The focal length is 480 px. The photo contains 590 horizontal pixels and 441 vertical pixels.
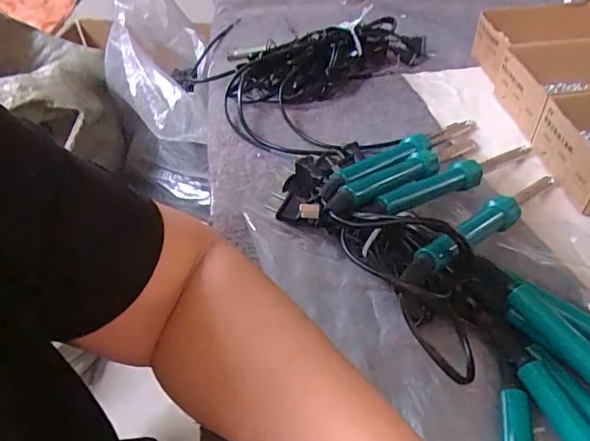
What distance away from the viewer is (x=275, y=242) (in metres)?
0.386

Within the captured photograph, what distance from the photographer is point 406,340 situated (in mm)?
318

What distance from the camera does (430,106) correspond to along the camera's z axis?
0.555 meters

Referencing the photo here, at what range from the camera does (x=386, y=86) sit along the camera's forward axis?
568mm

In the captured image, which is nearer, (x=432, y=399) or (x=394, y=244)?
(x=432, y=399)

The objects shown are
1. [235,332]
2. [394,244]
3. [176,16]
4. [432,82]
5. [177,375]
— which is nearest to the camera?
[235,332]

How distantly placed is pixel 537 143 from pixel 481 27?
210mm

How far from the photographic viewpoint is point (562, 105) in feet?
1.425

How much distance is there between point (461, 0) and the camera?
799 mm

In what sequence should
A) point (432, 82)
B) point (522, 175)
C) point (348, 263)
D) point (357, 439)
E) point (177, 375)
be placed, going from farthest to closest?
point (432, 82), point (522, 175), point (348, 263), point (177, 375), point (357, 439)

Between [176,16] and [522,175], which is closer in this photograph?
[522,175]

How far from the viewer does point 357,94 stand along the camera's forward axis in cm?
55.9

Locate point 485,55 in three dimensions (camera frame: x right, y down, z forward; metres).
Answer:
(0.233, -0.202, 0.581)

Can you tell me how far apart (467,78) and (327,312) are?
1.298 ft

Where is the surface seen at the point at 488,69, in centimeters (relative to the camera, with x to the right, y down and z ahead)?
(24.0, -18.8, 59.0)

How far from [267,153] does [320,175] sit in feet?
0.351

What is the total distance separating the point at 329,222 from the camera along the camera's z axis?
1.278 feet

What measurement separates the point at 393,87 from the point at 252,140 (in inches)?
7.46

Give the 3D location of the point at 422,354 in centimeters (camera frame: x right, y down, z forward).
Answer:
(8.2, 8.7, 31.2)

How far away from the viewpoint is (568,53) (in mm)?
530

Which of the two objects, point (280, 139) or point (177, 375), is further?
point (280, 139)

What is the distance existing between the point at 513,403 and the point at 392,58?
46.2 centimetres

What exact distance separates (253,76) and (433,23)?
35.2 centimetres
